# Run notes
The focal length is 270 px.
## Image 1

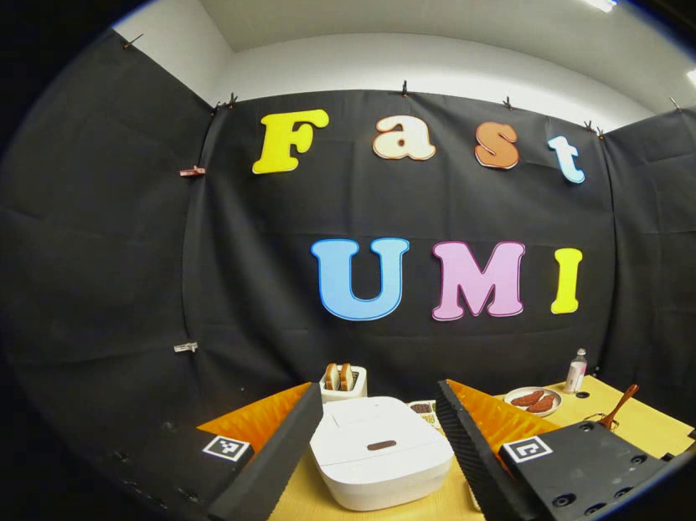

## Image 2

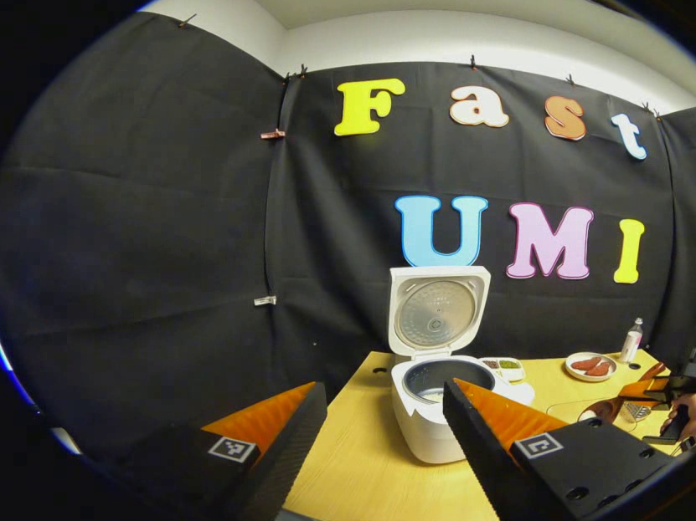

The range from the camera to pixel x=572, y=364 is 24 inches.
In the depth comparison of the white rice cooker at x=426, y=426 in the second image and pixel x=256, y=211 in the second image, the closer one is the white rice cooker at x=426, y=426 in the second image.
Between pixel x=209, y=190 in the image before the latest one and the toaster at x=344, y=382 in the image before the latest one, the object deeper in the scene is pixel x=209, y=190 in the image before the latest one.
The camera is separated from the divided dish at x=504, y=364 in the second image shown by 29 inches.
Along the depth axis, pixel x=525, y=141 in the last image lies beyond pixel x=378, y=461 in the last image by 15 inches.
